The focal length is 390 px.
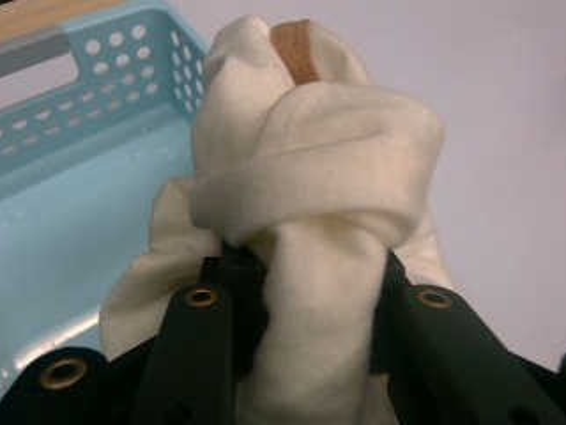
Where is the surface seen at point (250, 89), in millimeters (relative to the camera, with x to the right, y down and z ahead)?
(-8, -29, 91)

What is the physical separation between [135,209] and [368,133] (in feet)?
0.697

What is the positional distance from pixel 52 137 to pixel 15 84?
84mm

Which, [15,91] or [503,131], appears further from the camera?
[503,131]

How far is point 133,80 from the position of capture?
0.871 feet

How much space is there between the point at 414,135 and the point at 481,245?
237mm

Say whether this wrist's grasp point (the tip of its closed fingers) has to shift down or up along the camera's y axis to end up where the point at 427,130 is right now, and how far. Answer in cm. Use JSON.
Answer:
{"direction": "up", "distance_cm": 2.5}

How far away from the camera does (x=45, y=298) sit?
0.225 meters

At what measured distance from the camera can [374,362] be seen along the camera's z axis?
78 mm

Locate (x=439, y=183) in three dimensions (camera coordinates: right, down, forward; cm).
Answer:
(12.1, -2.3, 30.4)

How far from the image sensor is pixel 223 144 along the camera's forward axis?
0.091m

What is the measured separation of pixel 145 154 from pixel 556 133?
0.346 meters

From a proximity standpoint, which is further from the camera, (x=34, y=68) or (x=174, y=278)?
(x=34, y=68)

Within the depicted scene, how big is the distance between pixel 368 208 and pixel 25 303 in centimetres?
23.3

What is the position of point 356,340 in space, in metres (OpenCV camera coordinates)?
(0.014, 0.024, 0.073)

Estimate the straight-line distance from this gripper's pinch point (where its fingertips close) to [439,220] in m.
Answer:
0.208

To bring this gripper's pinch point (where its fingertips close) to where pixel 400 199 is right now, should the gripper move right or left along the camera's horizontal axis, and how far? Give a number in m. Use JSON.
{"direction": "right", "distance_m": 0.020}

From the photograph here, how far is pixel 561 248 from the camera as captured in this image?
29.4cm

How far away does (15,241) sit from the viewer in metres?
0.236

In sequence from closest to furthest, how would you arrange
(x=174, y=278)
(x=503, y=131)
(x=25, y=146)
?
(x=174, y=278) < (x=25, y=146) < (x=503, y=131)

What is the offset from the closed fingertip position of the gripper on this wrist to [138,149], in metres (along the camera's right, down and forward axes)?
(-0.109, -0.054, 0.164)

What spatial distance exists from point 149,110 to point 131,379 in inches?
10.34

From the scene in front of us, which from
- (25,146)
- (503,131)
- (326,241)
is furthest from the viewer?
(503,131)

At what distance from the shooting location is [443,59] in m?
0.370

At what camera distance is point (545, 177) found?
0.322 meters

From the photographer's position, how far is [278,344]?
7.2 cm

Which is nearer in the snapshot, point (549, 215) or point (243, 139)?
point (243, 139)
